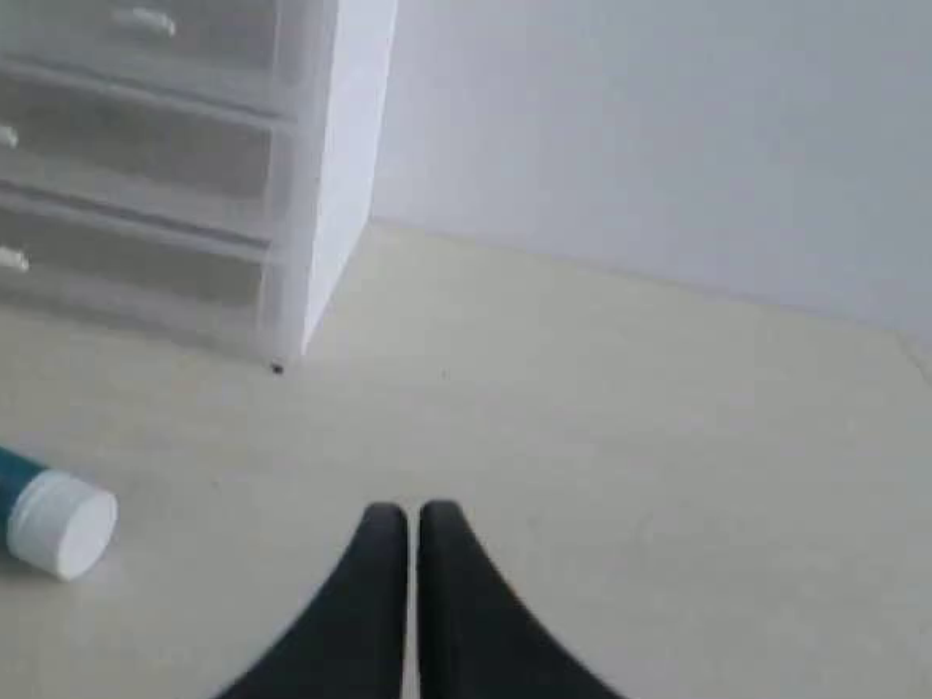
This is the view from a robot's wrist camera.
What direction, left or right, puts the gripper in line with the bottle? Answer in a sentence.
Answer: The bottle lies to the gripper's left.
Along the gripper's forward direction, how far do the fingertips have left to the bottle, in inches? Answer in a sentence.
Answer: The forward offset of the bottle from the gripper's fingertips along the approach axis is 6.8 inches.
